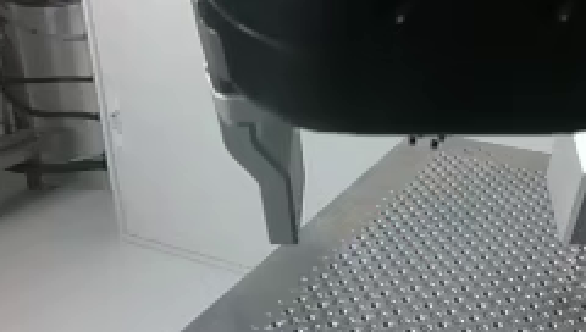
**Question:** How far back from the lens is point x=52, y=37, in metres?
**Answer:** about 2.34 m

**Question:** Depth reading at point x=179, y=28, in metres?
**Answer:** about 1.77 m

**Question:** What's the depth of point x=59, y=69 in this frame, in metres?
**Answer:** about 2.38 m

